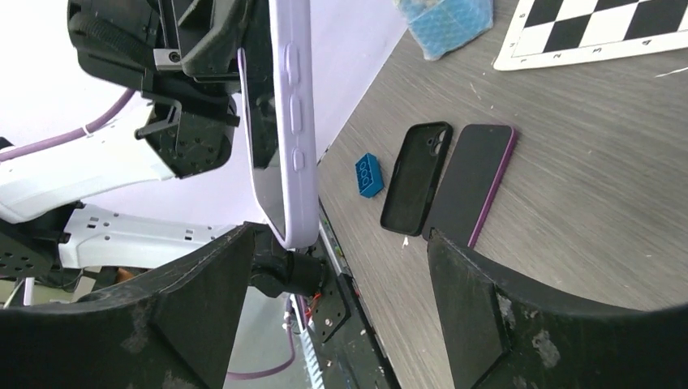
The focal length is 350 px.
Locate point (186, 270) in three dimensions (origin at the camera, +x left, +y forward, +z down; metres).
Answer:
(0.043, 0.094, 0.020)

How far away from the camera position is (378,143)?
1.857ft

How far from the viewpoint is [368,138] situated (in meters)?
0.597

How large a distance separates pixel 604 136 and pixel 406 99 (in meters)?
0.299

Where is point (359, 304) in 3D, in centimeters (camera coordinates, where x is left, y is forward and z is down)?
(-1.8, 47.8, 14.8)

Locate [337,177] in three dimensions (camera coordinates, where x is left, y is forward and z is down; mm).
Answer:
(16, 641, -33)

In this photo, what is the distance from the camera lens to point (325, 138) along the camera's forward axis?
777 millimetres

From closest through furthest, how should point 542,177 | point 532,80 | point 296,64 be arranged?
point 296,64 → point 542,177 → point 532,80

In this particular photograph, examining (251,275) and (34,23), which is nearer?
(251,275)

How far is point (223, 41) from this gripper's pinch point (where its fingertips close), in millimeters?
97

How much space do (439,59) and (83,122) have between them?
24.36 inches

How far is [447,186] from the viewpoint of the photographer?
1.337 ft

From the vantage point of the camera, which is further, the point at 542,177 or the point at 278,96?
the point at 542,177

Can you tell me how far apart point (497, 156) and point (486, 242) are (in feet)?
0.297

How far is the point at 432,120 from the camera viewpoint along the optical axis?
1.574 ft

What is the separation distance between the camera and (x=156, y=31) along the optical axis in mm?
248

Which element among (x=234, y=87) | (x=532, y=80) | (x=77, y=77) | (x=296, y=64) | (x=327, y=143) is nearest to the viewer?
(x=296, y=64)

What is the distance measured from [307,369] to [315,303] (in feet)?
0.309

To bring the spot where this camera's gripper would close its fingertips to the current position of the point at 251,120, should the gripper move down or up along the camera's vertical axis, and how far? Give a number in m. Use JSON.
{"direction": "up", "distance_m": 0.052}

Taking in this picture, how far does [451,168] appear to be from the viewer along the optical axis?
0.412 m

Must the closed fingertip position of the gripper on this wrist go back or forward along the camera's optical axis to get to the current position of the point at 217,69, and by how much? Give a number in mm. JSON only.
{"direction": "forward", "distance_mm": 27}

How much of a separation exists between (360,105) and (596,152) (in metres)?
0.433

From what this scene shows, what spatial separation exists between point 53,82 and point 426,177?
62.3 cm

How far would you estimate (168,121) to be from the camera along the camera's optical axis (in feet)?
0.966

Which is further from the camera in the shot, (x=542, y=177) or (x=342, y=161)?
(x=342, y=161)

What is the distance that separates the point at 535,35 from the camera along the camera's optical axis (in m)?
0.386

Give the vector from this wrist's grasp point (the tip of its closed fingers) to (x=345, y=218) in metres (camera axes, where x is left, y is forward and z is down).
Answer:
(-0.002, 0.422, 0.020)
